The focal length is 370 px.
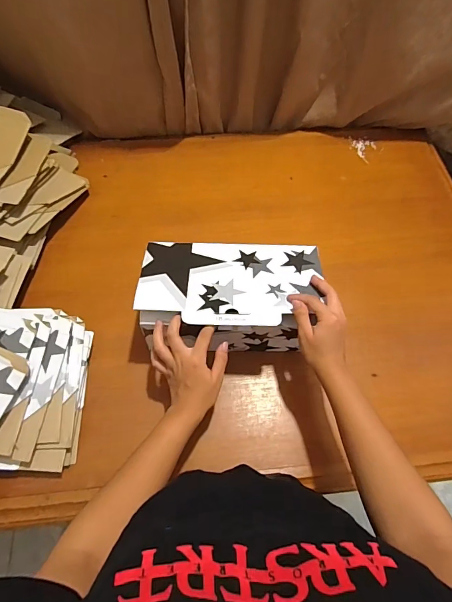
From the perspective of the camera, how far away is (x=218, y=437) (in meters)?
0.569

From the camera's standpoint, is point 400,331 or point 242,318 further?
point 400,331

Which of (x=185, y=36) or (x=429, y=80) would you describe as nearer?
(x=185, y=36)

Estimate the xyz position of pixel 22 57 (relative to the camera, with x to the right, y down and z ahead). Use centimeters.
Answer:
(-39.2, -47.0, 72.3)

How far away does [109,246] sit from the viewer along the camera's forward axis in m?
0.739

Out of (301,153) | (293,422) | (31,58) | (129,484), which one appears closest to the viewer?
(129,484)

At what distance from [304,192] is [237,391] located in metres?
0.468

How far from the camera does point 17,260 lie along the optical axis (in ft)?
2.139

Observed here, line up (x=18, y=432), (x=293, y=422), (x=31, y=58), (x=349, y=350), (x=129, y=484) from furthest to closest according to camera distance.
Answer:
(x=31, y=58) > (x=349, y=350) > (x=293, y=422) > (x=18, y=432) > (x=129, y=484)

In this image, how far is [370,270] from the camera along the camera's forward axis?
0.726 m

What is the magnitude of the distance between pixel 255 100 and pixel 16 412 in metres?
0.769

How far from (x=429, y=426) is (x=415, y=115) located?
2.233 ft

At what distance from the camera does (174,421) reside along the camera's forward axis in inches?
18.54

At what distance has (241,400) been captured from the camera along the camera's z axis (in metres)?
0.591

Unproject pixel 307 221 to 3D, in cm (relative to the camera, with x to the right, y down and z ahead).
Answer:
(17.1, -16.7, 78.6)

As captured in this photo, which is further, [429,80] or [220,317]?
[429,80]

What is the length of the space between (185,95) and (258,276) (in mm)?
451

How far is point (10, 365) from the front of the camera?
51.8 cm

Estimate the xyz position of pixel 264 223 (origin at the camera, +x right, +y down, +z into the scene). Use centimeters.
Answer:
(8.0, -16.1, 78.2)

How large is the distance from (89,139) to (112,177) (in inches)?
5.13

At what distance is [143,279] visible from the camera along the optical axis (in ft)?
1.834

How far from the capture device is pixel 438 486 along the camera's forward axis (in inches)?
49.65

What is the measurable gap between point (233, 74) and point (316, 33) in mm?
175
